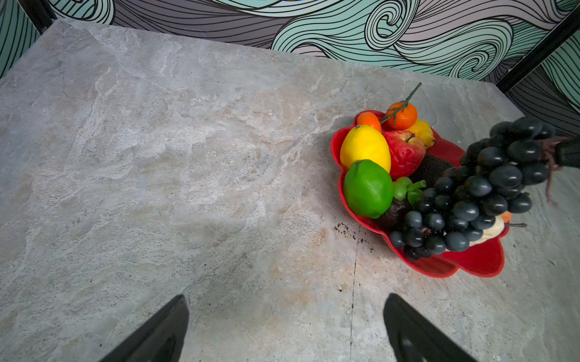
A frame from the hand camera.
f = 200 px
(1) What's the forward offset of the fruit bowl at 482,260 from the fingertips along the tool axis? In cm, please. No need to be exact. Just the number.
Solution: 11
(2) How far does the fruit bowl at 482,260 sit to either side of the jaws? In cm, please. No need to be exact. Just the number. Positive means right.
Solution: 24
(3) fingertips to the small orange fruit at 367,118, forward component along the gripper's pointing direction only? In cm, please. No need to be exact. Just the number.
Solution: 25
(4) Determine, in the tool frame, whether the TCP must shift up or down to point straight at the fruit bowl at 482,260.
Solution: down
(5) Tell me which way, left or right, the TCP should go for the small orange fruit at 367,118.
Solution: right
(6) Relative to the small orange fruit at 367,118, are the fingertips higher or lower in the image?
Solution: lower
